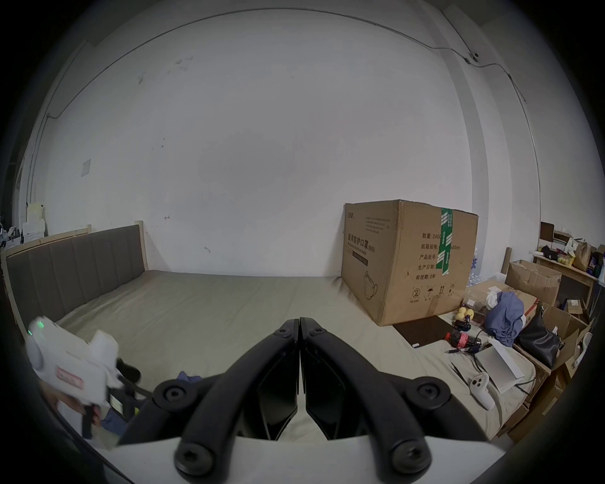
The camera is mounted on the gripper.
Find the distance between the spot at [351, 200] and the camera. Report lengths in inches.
45.1 inches
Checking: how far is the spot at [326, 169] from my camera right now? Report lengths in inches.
43.0 inches
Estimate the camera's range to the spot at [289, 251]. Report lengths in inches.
46.1 inches
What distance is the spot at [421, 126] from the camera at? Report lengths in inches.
41.6 inches
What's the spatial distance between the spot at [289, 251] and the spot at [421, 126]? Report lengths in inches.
57.9 inches
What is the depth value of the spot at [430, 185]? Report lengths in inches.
45.8 inches
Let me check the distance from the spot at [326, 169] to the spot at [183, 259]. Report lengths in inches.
46.3 inches
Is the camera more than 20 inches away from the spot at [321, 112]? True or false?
true
